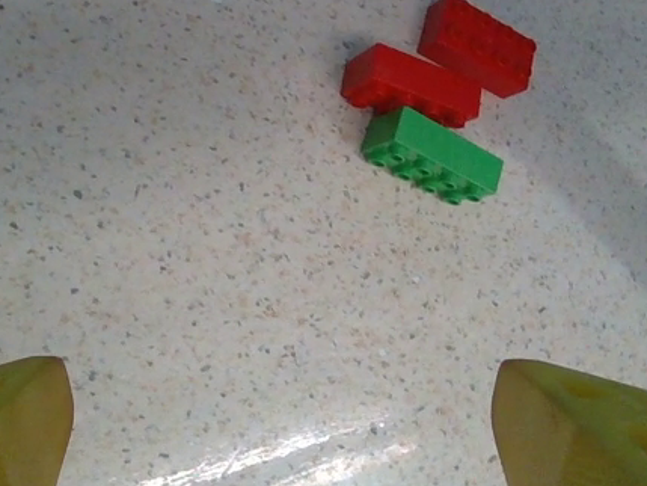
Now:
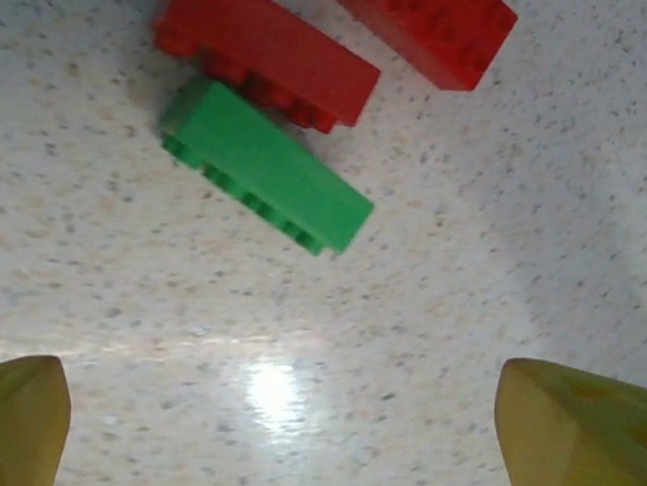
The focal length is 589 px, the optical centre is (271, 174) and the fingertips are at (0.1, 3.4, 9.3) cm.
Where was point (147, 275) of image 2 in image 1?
[378, 247]
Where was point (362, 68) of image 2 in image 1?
[472, 84]
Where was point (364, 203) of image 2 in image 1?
[499, 161]
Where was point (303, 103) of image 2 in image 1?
[447, 111]
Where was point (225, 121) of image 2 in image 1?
[416, 125]
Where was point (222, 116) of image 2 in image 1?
[414, 123]
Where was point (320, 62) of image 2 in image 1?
[451, 85]
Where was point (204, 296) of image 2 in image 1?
[413, 255]
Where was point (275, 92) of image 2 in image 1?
[431, 107]
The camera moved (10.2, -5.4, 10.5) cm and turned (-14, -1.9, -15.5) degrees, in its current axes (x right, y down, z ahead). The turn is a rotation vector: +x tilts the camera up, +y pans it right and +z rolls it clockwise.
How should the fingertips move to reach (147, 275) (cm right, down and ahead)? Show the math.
In image 1: (378, 247)
Lens distortion: small
With the camera's turn undone = (378, 247) rotated by (14, 1.9, 15.5) degrees = (393, 133)
Parallax in x = 393 − 147 = 246 px
Pixels from centre = 393 − 271 = 122 px
Depth = (focal length × move right − pixels from centre × move ahead) / parallax = (589 × 10.2 − 122 × 10.5) / 246 = (6007.8 − 1281) / 246 = 4726.8 / 246 = 19.2 cm
Right of the camera = (x − centre x) × depth / focal length = (147 − 271) × 19.2 / 589 = -4.0 cm
Down from the camera = (y − centre y) × depth / focal length = (275 − 174) × 19.2 / 589 = 3.3 cm
Offset = (right, down, depth) − fingertips = (-4.0, 3.3, 19.2) − (0.1, 3.4, 9.3) = (-4.1, -0.1, 9.9) cm
Would the fingertips close on that exact spot? no
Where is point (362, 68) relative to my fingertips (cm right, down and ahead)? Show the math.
In image 1: (472, 84)
Lens distortion: small
With the camera's turn undone = (472, 84) rotated by (14, 1.9, 15.5) degrees = (545, -6)
Parallax in x = 545 − 362 = 183 px
Pixels from centre = 545 − 271 = 274 px
Depth = (focal length × move right − pixels from centre × move ahead) / parallax = (589 × 10.2 − 274 × 10.5) / 183 = (6007.8 − 2877) / 183 = 3130.8 / 183 = 17.1 cm
Right of the camera = (x − centre x) × depth / focal length = (362 − 271) × 17.1 / 589 = 2.6 cm
Down from the camera = (y − centre y) × depth / focal length = (68 − 174) × 17.1 / 589 = -3.1 cm
Offset = (right, down, depth) − fingertips = (2.6, -3.1, 17.1) − (0.1, 3.4, 9.3) = (2.5, -6.5, 7.8) cm
Would the fingertips close on that exact spot? no
